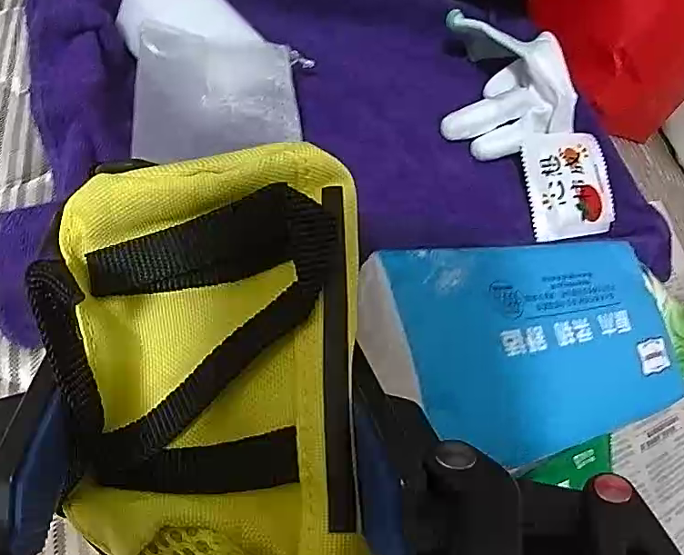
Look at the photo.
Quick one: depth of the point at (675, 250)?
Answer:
37.2 centimeters
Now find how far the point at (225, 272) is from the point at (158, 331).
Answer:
1.8 centimeters
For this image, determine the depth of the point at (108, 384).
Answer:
10.3 centimeters
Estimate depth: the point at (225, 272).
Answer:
11.1 centimeters
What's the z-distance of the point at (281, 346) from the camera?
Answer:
10.8 centimeters
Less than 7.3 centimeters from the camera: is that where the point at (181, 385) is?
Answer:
no
